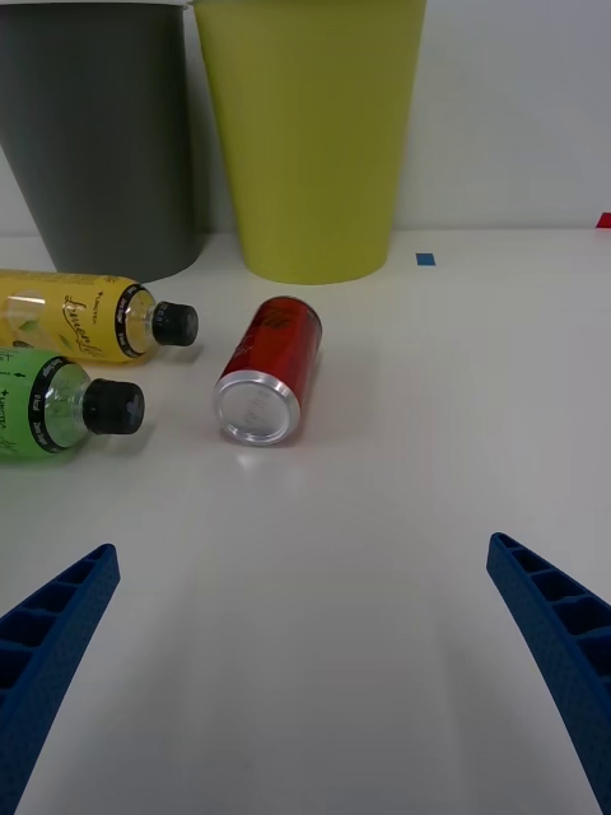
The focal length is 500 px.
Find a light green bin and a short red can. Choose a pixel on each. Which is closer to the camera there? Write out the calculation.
Light green bin: at (312, 134), depth ≈ 40.8 cm
Short red can: at (267, 371), depth ≈ 27.5 cm
Comparison: 27.5 < 40.8
Closer: short red can
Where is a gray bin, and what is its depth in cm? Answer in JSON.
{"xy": [103, 134], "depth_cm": 42.5}
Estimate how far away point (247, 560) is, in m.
0.237
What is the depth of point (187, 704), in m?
0.186
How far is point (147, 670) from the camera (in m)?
0.196
